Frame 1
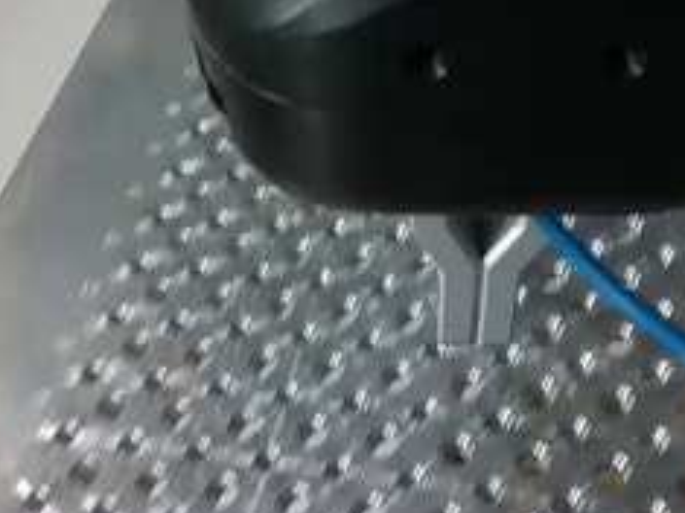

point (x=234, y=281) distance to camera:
11.0 inches
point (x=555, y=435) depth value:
9.0 inches
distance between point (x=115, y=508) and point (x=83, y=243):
3.8 inches
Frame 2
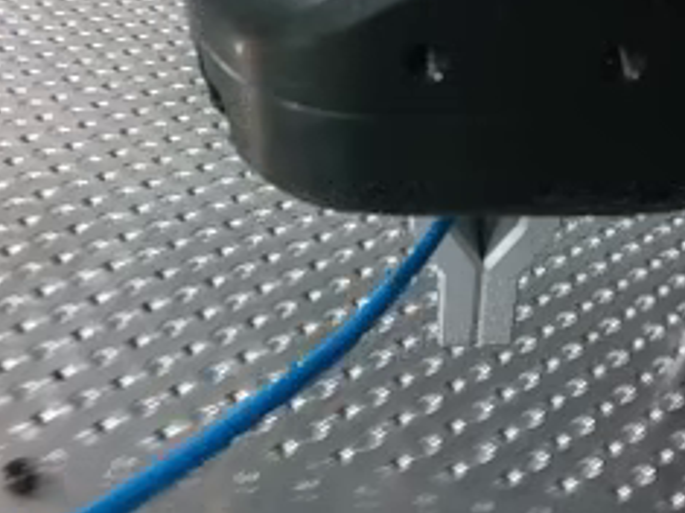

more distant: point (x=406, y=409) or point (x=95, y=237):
point (x=95, y=237)
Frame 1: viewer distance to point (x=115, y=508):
9.5 inches
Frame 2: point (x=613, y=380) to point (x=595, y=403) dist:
0.7 inches
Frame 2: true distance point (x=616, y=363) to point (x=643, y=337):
0.8 inches
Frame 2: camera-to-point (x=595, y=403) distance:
13.4 inches
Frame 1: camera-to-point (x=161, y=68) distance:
13.5 inches
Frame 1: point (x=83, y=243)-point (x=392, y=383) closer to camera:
point (x=392, y=383)
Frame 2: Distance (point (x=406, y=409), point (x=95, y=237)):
6.0 inches
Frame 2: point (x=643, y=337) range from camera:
14.7 inches
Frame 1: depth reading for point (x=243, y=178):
12.0 inches
